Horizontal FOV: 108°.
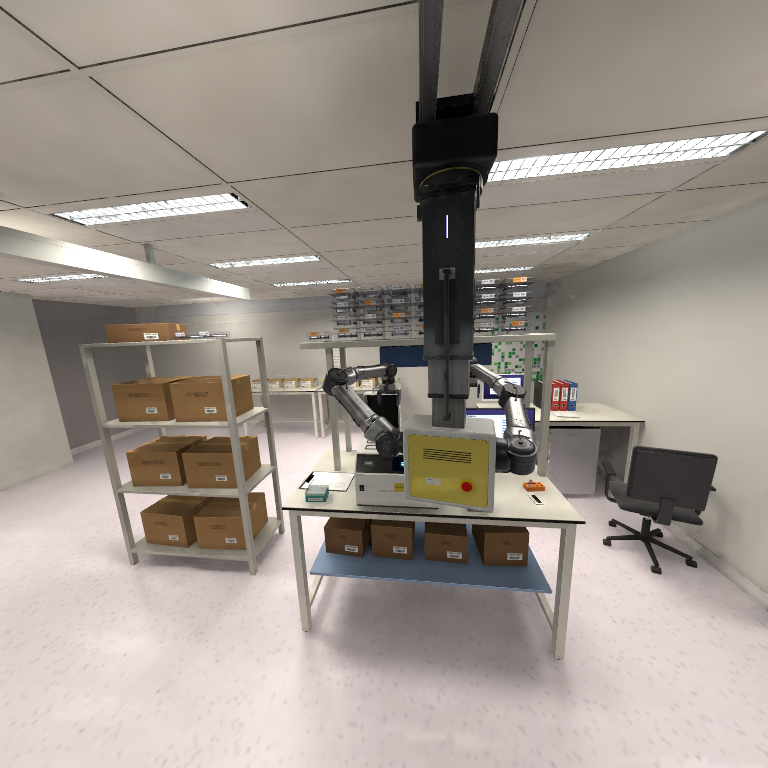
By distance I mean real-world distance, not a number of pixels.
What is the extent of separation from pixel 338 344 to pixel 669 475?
8.086 ft

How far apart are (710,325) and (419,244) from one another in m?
2.334

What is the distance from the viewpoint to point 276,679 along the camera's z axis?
1524 millimetres

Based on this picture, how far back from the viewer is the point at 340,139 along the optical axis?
1.079m

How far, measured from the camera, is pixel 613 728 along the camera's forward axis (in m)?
1.288

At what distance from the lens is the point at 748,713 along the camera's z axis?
4.328ft

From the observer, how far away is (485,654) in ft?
5.255

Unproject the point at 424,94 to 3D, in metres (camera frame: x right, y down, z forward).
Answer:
(0.099, -0.707, 0.676)

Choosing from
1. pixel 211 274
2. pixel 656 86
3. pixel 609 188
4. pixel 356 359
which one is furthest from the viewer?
pixel 356 359

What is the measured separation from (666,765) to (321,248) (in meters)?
3.523

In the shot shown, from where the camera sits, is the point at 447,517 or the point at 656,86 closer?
the point at 656,86

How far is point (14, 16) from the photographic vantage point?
63.7 cm

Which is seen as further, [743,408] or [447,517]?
[743,408]

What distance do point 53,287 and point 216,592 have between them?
4.363 meters

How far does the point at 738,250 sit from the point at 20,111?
3778mm

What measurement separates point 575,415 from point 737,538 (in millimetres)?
1329

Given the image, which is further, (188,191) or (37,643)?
(37,643)

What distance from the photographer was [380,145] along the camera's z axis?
1.123 metres

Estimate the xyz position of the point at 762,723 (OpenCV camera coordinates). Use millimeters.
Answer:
(1758, 1577, 1285)

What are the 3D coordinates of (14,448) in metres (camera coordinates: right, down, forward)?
(-5.032, 0.878, 3.767)

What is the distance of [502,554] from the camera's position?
172.6 cm

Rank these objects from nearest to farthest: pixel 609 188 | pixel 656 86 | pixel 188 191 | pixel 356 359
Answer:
pixel 656 86 < pixel 188 191 < pixel 609 188 < pixel 356 359

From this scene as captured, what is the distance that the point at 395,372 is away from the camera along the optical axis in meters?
1.447
